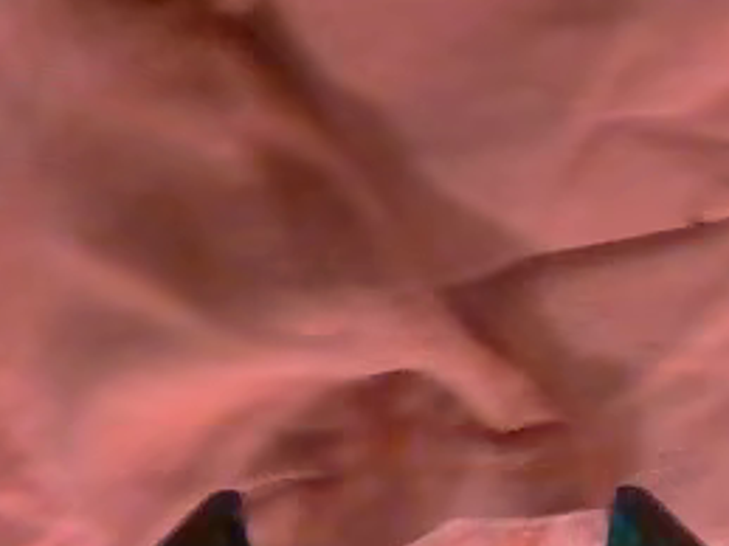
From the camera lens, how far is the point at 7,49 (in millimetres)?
157

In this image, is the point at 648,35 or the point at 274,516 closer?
the point at 648,35

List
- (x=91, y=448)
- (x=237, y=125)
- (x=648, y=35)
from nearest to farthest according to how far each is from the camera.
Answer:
(x=648, y=35)
(x=237, y=125)
(x=91, y=448)

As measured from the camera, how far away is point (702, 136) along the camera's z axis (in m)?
0.129

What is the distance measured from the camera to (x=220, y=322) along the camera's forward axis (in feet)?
0.511

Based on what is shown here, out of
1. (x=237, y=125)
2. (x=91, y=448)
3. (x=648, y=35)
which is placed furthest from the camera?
(x=91, y=448)

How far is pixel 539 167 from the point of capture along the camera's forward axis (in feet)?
0.454

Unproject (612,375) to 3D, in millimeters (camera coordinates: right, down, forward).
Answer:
(39, 16, 141)

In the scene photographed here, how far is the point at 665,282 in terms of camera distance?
5.34 inches

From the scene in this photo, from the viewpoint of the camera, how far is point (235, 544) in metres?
0.089

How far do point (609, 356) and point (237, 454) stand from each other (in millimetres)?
64

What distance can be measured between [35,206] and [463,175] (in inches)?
3.03

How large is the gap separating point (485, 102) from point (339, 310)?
0.136ft

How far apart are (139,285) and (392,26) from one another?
0.062 m

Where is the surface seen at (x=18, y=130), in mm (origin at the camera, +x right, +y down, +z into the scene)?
(-59, -25, 161)

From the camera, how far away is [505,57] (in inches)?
5.27

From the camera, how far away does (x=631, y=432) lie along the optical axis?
14.2cm

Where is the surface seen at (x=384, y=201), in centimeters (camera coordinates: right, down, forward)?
(0.3, -1.2, 14.7)

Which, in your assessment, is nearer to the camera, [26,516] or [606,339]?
[606,339]

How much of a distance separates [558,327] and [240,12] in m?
0.070

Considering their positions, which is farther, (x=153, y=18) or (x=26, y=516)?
(x=26, y=516)

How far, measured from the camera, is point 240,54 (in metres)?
0.143

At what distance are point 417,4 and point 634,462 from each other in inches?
3.09
